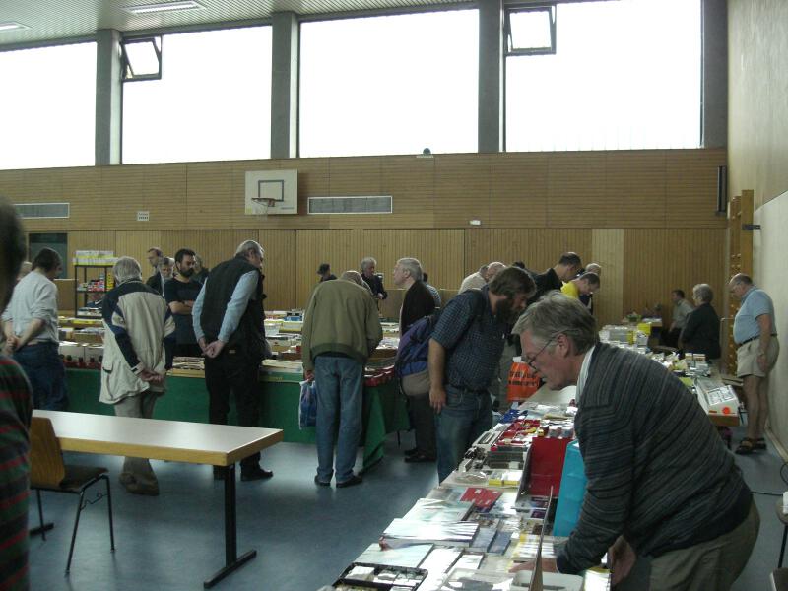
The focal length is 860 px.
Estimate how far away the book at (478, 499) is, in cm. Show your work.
Edge pixels: (460, 498), (499, 498)
Real span ≈ 15.2 cm
Apparent span = 499 − 460 = 39 px
Distance = focal length × real span ÷ apparent span = 860 × 15.2 ÷ 39 = 335.2 cm
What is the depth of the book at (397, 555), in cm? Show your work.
Edge pixels: (359, 554), (427, 556)
Real span ≈ 20.9 cm
Apparent span = √((427 − 359)² + (556 − 554)²) = 68 px
Distance = focal length × real span ÷ apparent span = 860 × 20.9 ÷ 68 = 264.3 cm
